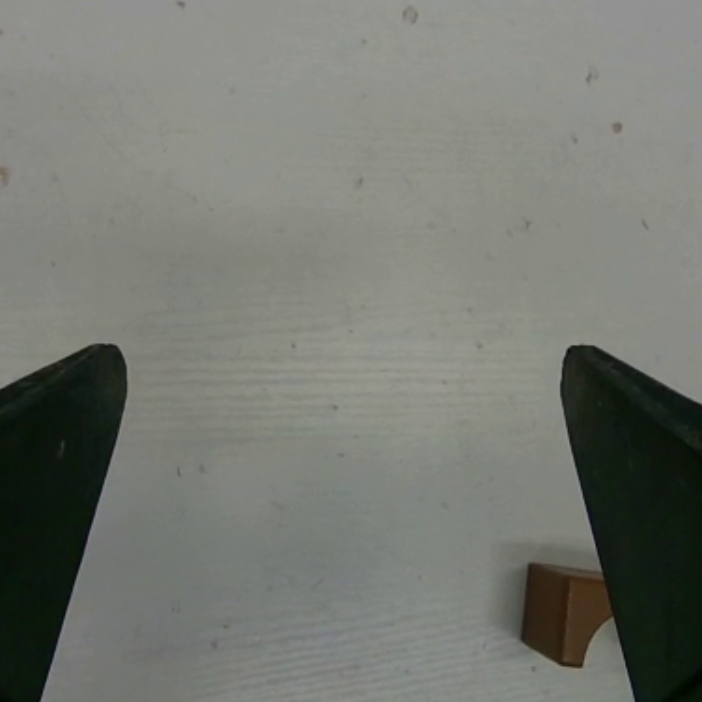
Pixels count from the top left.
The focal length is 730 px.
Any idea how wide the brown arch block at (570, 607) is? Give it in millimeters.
30 mm
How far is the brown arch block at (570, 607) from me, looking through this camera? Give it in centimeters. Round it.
25 cm
